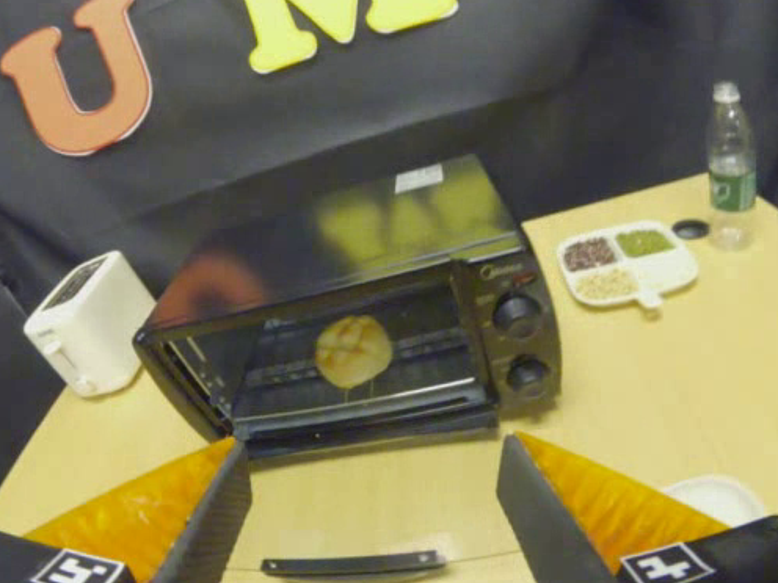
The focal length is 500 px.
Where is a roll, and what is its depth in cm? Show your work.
Pixel: (355, 351)
Opposite edges: (317, 369), (387, 334)
Size in the image = sqrt((387 - 317)**2 + (369 - 334)**2) = 78 px
True size ~ 8.3 cm
Depth = focal length * true size / size in the image = 500 * 8.3 / 78 = 53.2 cm
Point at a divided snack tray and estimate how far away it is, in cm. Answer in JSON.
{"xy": [626, 265], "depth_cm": 53.4}
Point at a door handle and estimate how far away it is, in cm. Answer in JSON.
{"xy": [355, 564], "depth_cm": 31.9}
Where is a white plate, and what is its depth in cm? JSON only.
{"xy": [716, 496], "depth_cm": 26.9}
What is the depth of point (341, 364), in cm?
49.8
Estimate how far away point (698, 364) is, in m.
0.39
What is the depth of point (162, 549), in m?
0.08
